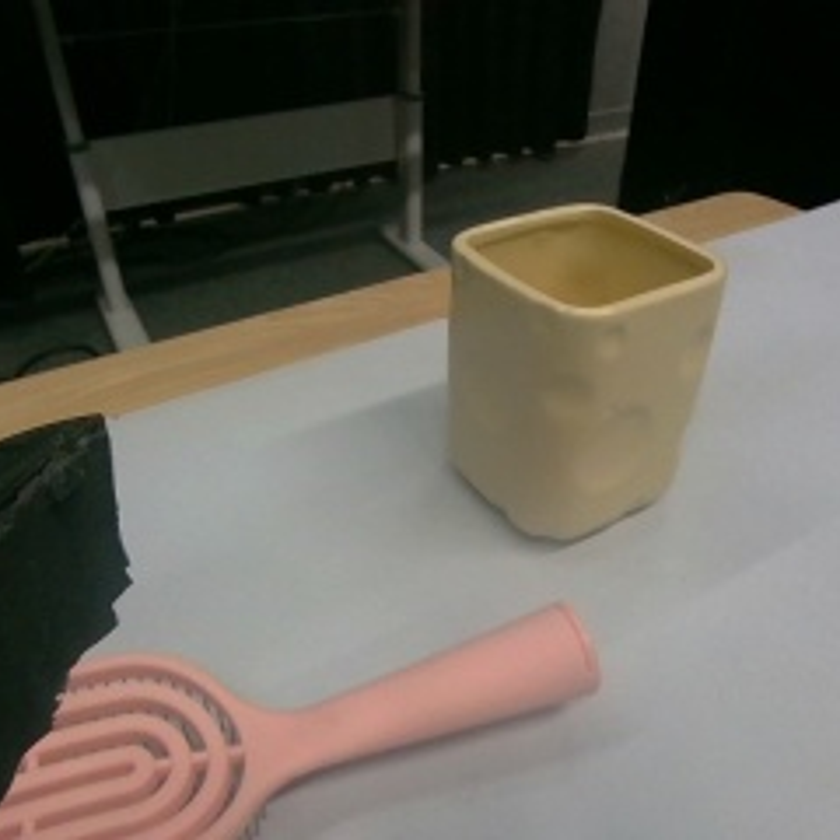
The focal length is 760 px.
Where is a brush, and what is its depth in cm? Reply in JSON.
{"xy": [379, 712], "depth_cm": 22.5}
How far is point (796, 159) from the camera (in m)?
1.043
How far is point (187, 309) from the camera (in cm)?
175.8
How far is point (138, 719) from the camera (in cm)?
21.8
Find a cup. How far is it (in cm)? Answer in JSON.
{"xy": [586, 376], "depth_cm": 26.0}
